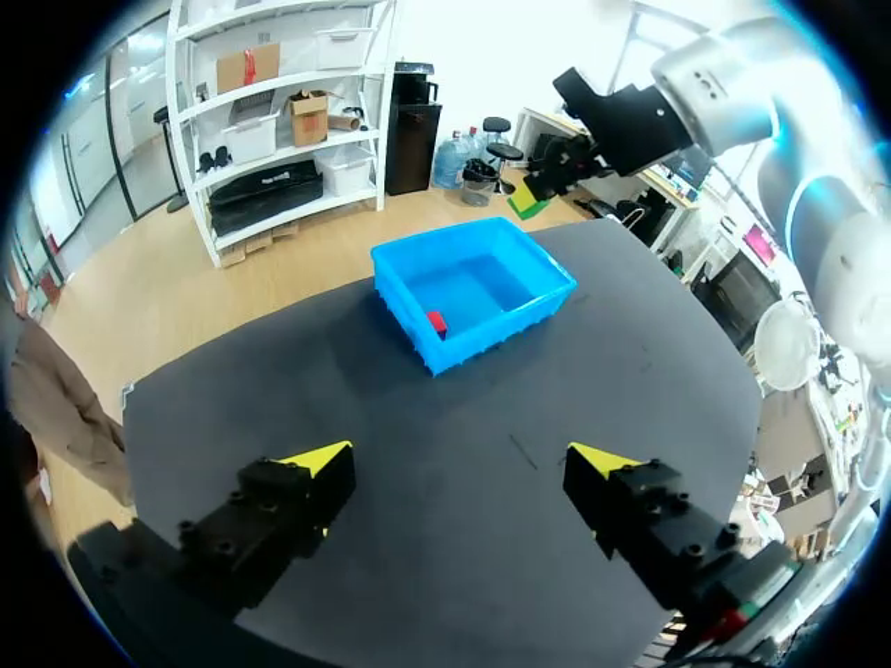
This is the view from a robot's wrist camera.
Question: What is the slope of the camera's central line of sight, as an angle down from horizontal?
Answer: 53 deg

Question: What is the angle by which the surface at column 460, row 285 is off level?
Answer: 3 deg

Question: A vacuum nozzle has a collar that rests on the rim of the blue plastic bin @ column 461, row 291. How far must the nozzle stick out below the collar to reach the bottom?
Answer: 7 cm

